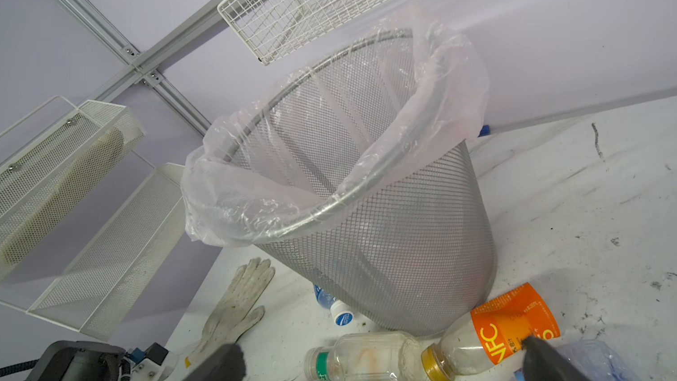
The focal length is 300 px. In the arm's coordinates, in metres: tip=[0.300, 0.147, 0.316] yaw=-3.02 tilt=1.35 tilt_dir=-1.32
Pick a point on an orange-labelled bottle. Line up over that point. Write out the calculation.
Orange-labelled bottle: pixel (498, 337)
Spot straight below the gripper: below the image
Gap right in the image ≈ 0.004 m
Gap up in the image ≈ 0.093 m
Image right, in the arm's axes = (cos(yaw), sin(yaw)) = (cos(-3.02), sin(-3.02)) = (-0.993, -0.121)
Image up, in the arm's axes = (-sin(yaw), cos(yaw)) = (0.121, -0.993)
Move = gap right × image right + gap up × image up = 0.004 × (-0.993, -0.121) + 0.093 × (0.121, -0.993) = (0.007, -0.093) m
Target = tip + move = (0.300, 0.147) + (0.007, -0.093) = (0.307, 0.054) m
Length of the move = √(0.007² + (-0.093)²) = 0.093 m
Lined up already (within 0.02 m)? 0.093 ≥ 0.02, so no
